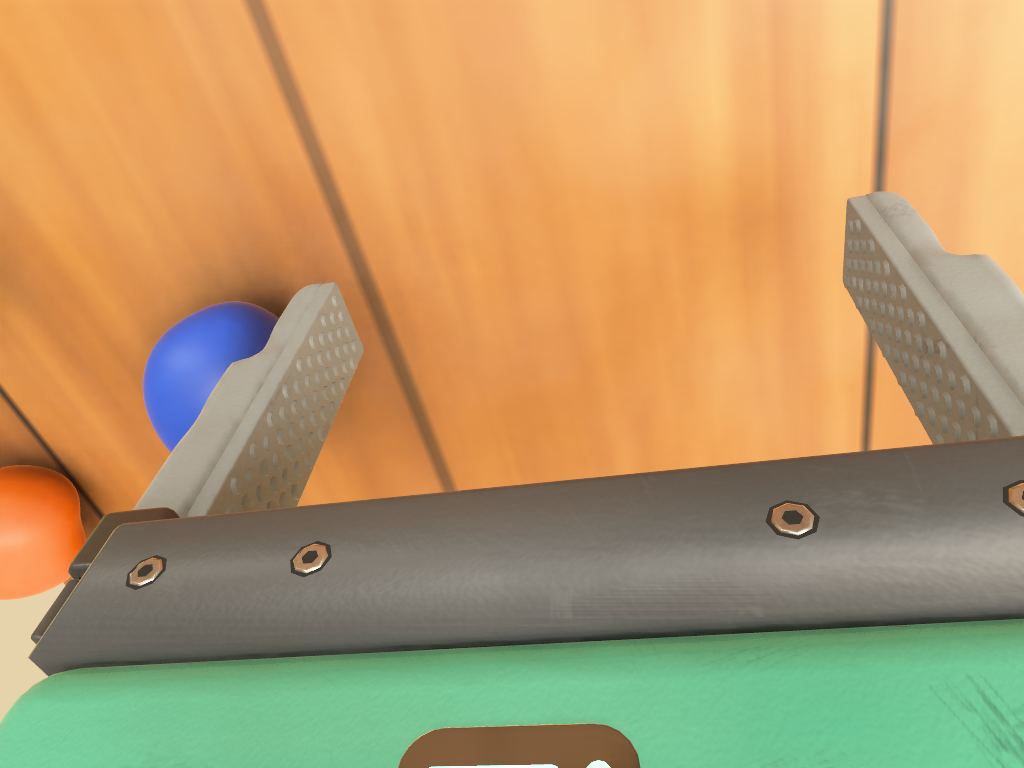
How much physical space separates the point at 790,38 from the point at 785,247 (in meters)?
0.05

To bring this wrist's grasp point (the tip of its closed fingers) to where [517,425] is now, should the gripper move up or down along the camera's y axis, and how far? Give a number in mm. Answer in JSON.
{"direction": "down", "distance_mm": 36}

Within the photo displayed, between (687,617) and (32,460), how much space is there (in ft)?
0.84

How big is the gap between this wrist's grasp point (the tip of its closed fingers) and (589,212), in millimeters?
26

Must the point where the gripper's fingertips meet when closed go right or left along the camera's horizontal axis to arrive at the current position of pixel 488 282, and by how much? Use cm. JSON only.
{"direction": "left", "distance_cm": 2.2}

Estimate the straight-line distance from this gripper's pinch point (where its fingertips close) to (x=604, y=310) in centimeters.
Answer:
3.5

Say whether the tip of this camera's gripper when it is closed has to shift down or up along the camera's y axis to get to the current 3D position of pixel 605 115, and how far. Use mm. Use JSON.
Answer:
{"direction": "up", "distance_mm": 38}

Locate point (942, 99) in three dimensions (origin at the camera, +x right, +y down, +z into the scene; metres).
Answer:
(0.094, -0.062, 0.158)

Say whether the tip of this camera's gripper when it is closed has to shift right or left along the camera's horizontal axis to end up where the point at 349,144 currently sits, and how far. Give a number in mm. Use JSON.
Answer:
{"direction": "left", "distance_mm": 55}

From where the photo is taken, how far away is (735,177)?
0.17 m

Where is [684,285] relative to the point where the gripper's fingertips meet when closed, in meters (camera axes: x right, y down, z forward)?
(0.030, -0.003, 0.027)

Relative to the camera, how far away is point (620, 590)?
0.07 metres

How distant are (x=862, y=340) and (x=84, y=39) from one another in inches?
8.09

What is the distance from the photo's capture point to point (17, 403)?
9.14 inches

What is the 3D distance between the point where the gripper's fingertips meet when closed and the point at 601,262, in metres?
0.03

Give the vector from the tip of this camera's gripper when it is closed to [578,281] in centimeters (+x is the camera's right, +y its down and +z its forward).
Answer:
(0.2, -0.4, 2.9)

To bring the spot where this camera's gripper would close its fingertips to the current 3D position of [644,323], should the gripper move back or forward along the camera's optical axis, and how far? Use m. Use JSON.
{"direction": "forward", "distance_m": 0.035}

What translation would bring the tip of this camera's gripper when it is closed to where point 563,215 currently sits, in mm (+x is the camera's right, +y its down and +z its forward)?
(-3, -19, 18)

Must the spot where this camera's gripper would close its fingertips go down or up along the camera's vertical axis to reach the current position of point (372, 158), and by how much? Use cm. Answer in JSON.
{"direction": "up", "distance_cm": 3.2}

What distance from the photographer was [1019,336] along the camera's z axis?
10.1cm
